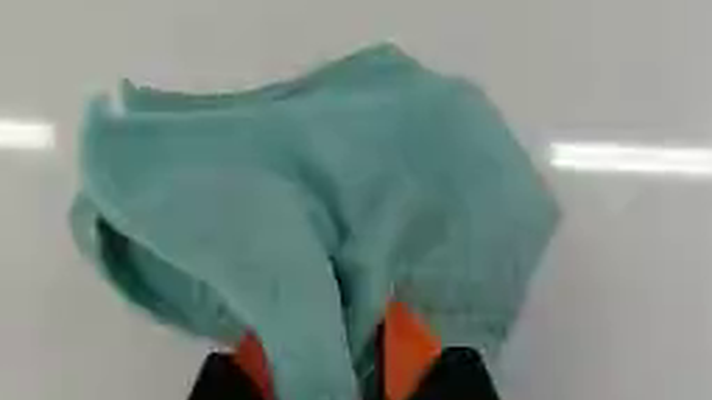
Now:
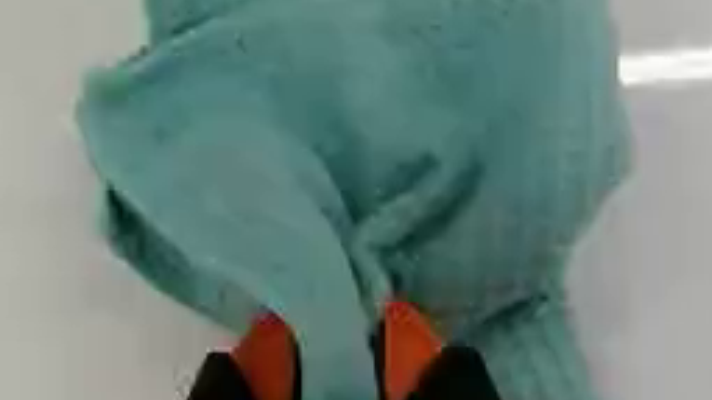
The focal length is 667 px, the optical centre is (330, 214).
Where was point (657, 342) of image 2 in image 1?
out of view
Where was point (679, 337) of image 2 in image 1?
out of view
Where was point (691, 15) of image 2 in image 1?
out of view
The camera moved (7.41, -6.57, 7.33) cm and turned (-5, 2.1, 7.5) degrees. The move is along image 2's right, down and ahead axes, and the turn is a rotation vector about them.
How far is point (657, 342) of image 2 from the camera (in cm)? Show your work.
In image 1: out of view, so can't triangulate
Estimated depth ~ 21.0 cm
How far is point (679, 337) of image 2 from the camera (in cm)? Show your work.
In image 1: out of view, so can't triangulate
Estimated depth ~ 21.0 cm
